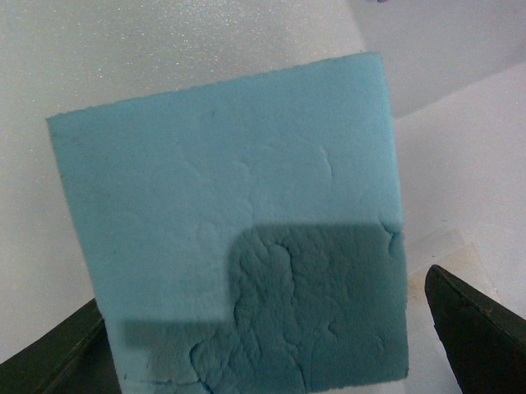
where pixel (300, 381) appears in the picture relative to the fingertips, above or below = below
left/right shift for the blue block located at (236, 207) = left: 1.3 cm
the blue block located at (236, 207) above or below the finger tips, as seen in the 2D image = above
